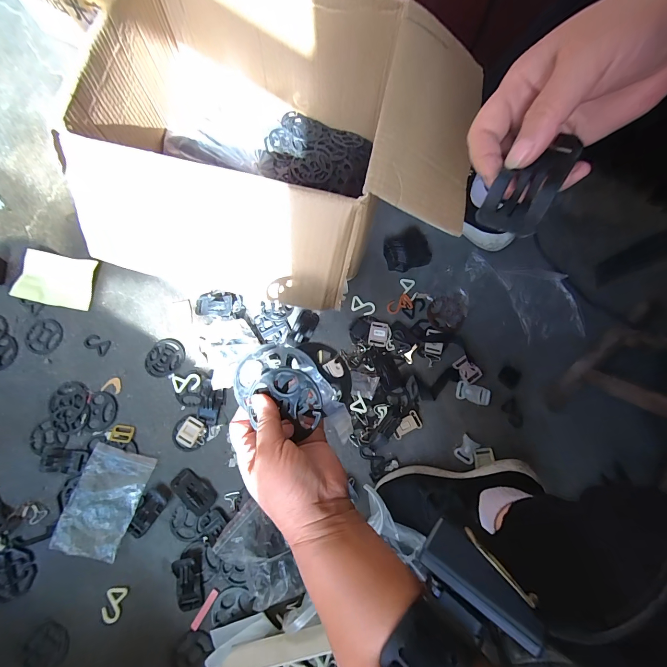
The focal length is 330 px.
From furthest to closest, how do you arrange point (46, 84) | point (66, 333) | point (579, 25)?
point (46, 84), point (66, 333), point (579, 25)

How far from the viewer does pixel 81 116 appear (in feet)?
1.28

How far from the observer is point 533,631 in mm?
171

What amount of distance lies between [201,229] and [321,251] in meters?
0.16

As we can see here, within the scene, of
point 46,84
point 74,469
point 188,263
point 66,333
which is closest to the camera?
point 188,263

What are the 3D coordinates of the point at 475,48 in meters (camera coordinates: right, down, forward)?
(0.244, -0.492, 0.561)

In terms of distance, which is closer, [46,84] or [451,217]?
[451,217]

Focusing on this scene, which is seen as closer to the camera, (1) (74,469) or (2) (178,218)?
(2) (178,218)

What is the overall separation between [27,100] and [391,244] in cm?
83.2

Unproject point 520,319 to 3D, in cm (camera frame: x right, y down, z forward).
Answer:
(33.3, -2.5, 57.9)

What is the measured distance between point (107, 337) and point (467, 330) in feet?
2.06

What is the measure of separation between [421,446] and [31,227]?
811mm

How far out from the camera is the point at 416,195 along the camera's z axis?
371 millimetres

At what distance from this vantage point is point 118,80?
44.1cm

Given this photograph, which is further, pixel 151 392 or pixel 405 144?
pixel 151 392

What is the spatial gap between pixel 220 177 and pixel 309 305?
0.18m

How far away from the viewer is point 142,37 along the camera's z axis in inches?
18.19

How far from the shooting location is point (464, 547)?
0.652ft

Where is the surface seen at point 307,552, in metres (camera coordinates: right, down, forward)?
(-0.017, 0.140, 0.207)

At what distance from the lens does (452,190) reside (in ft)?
1.30

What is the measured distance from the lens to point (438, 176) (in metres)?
0.39

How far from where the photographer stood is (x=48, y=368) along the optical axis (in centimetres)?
54.6

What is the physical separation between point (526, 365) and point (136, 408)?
0.66 m
